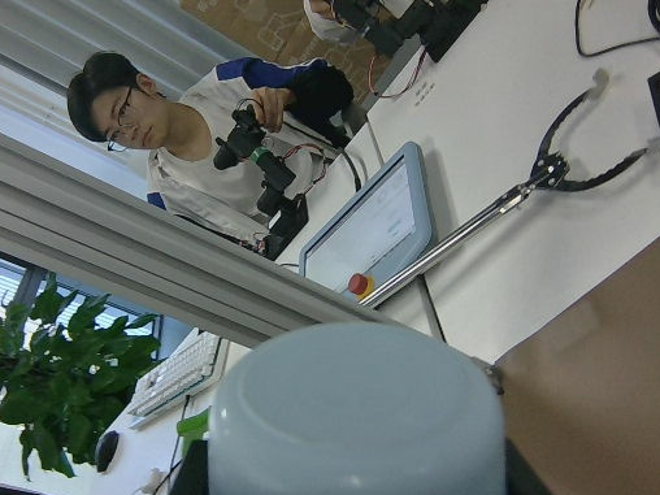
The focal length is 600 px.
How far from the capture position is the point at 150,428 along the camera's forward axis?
137.1 cm

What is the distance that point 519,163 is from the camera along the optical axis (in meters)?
0.73

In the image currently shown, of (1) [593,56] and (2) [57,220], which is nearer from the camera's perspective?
(2) [57,220]

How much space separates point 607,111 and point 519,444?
1.233ft

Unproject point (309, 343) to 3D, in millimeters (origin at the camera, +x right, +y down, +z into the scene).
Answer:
(-4, 21, 132)

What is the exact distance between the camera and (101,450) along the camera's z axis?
1533 mm

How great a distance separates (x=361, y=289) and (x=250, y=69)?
0.82 meters

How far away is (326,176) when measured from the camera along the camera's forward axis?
3.812ft

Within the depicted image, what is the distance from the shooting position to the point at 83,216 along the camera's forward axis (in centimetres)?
35.5

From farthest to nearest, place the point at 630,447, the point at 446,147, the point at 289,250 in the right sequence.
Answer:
1. the point at 289,250
2. the point at 446,147
3. the point at 630,447

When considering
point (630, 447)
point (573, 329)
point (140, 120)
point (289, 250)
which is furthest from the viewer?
point (140, 120)

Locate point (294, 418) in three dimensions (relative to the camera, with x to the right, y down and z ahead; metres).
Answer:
(-0.006, 0.031, 0.109)

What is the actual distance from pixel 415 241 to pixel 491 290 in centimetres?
13.4

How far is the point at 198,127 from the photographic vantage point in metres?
1.46

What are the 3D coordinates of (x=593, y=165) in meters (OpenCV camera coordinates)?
(0.272, -0.085, 0.639)

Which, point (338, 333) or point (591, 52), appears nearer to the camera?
point (338, 333)

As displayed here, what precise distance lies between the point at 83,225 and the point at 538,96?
1.934 feet

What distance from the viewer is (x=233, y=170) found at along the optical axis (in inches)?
57.79

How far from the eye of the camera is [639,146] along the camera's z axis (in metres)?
0.60

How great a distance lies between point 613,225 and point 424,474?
21.81 inches

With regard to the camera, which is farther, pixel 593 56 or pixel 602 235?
pixel 593 56

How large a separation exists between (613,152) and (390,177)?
1.119 ft

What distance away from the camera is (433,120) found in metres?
0.93
